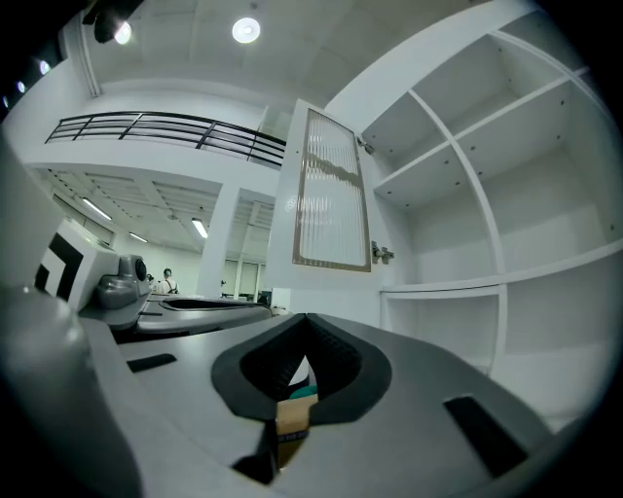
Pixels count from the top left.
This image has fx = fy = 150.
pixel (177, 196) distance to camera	2.05 m
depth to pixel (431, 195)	0.41 m
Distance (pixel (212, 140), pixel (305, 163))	2.42 m
